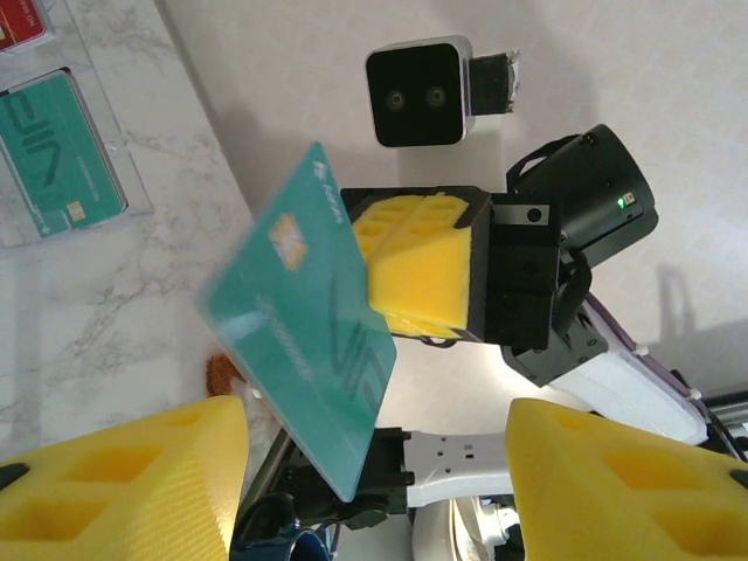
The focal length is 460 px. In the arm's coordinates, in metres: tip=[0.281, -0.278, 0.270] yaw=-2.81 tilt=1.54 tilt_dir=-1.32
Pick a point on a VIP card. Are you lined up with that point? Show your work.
VIP card: pixel (59, 152)
Where the gripper would land, going straight down: left of the image
Offset right in the image ≈ -0.066 m (as if seen from straight overhead; perspective puts the point's pixel right of the landing spot)
Offset up in the image ≈ 0.198 m
Image right, in the arm's axes = (cos(yaw), sin(yaw)) = (cos(-2.81), sin(-2.81)) = (-0.946, -0.326)
Image up, in the arm's axes = (-sin(yaw), cos(yaw)) = (0.326, -0.946)
Move = offset right · image right + offset up · image up = -0.066 · (-0.946, -0.326) + 0.198 · (0.326, -0.946) = (0.127, -0.166) m
New position = tip + move = (0.281, -0.278) + (0.127, -0.166) = (0.408, -0.444) m
Distance to move = √(0.127² + (-0.166)²) = 0.209 m
Lined up (within 0.02 m)? 0.209 ≥ 0.02, so no
